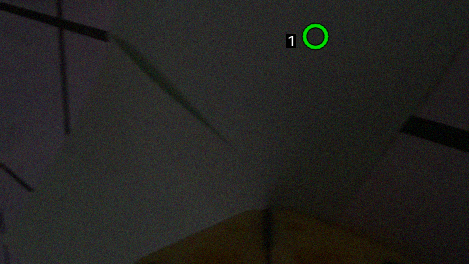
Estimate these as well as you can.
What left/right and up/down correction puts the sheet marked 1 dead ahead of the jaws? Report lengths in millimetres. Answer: The lateral and vertical move bringing the gripper in line with the sheet marked 1 is 10 mm right and 51 mm up.
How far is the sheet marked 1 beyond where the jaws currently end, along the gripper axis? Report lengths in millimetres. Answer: The axial distance from the jaws to the sheet marked 1 is 7 mm.
